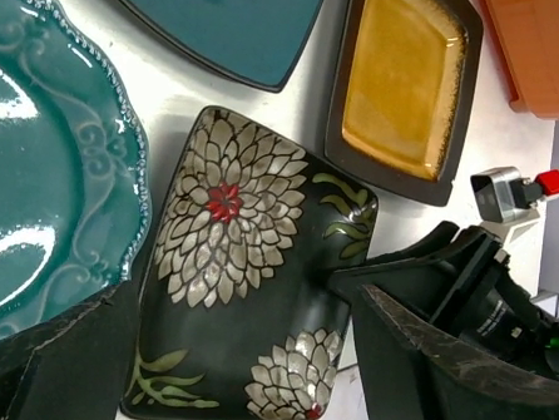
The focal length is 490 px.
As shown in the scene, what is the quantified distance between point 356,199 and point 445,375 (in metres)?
0.32

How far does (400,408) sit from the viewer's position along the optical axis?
0.315ft

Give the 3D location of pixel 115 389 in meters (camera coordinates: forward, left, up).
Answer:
(0.127, 0.044, -0.048)

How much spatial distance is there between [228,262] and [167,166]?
0.08 metres

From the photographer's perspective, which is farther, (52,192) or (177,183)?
(177,183)

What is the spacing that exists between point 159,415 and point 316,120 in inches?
9.45

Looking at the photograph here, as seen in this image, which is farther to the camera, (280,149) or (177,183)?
(280,149)

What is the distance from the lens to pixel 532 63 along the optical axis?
53.6 centimetres

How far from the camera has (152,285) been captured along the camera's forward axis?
0.935 feet

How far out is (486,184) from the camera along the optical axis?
1.280 ft

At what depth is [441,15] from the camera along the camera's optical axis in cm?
46.4

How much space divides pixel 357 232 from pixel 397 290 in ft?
0.19

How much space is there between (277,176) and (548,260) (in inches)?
24.48

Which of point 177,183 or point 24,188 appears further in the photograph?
point 177,183

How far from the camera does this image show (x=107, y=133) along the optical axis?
10.09 inches

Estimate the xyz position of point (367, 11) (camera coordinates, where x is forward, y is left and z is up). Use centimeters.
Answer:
(40.5, -7.0, 15.8)

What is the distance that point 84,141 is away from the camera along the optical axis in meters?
0.25

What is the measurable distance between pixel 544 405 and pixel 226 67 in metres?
0.28

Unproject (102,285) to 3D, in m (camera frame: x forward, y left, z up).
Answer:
(0.263, 0.097, -0.041)

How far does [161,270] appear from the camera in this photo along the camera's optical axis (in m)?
0.29

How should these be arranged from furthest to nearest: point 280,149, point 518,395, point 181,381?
point 280,149 → point 181,381 → point 518,395

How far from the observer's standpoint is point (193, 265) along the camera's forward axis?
0.31 m

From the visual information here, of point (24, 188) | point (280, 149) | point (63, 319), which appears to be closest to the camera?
point (63, 319)
